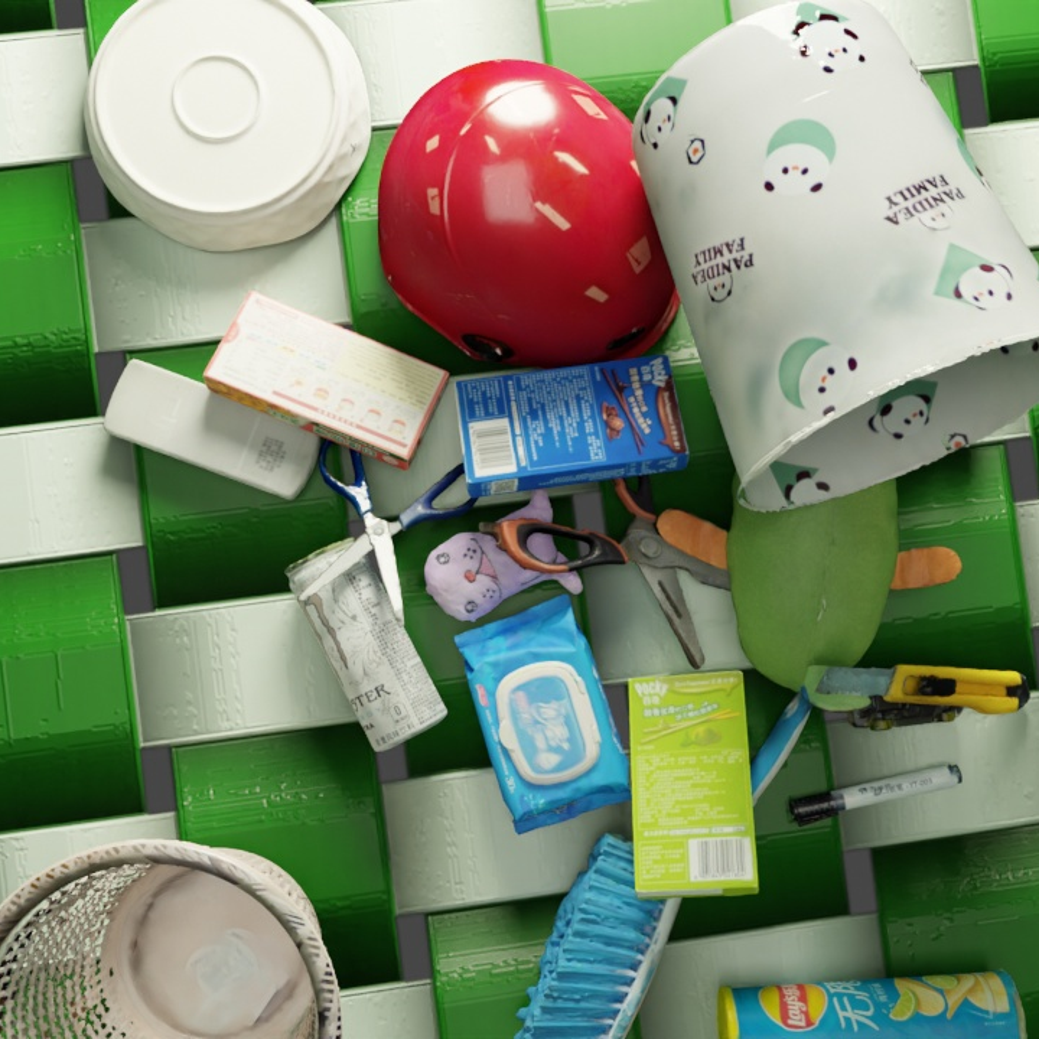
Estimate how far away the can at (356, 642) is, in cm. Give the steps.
Endpoints: (323, 548), (410, 739)
Real span ~ 14.9 cm
Span in pixels = sqrt((410 - 323)**2 + (739 - 548)**2) = 210 px
Focal length ~ 1320 px
Distance = focal length * real span / span in pixels = 1320 * 14.9 / 210 = 93.7 cm
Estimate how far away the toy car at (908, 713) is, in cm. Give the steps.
Endpoints: (849, 713), (960, 712)
Real span ~ 8.1 cm
Span in pixels = sqrt((960 - 849)**2 + (713 - 712)**2) = 111 px
Distance = focal length * real span / span in pixels = 1320 * 8.1 / 111 = 96.3 cm
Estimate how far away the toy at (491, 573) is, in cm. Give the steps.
Endpoints: (428, 592), (554, 543)
Real span ~ 9.8 cm
Span in pixels = sqrt((554 - 428)**2 + (592 - 543)**2) = 135 px
Distance = focal length * real span / span in pixels = 1320 * 9.8 / 135 = 95.8 cm
